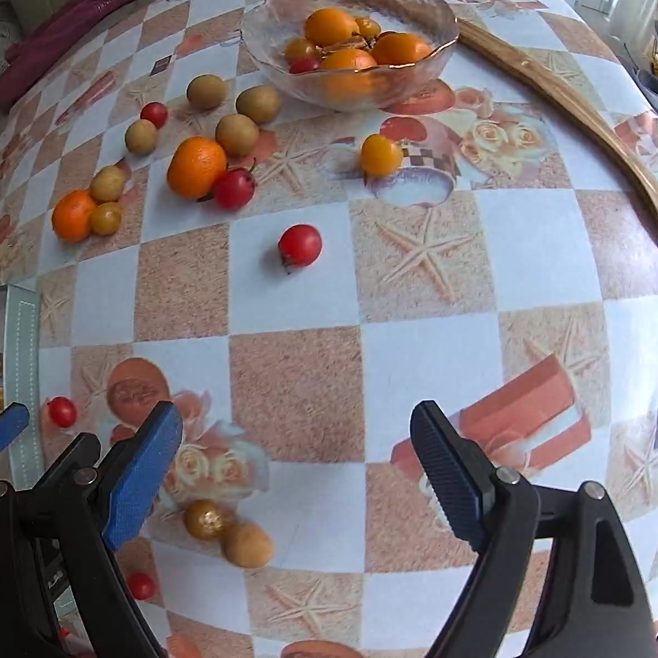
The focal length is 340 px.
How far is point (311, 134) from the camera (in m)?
0.178
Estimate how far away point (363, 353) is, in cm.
15.2
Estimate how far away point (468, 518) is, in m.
0.064
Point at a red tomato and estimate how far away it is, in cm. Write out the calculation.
Pixel: (301, 242)
Edges: (278, 245), (321, 245)
Apparent size = 321 - 278 = 43 px
Real size: about 2.0 cm
Distance = focal length * real size / apparent size = 340 * 2.0 / 43 = 15.8 cm
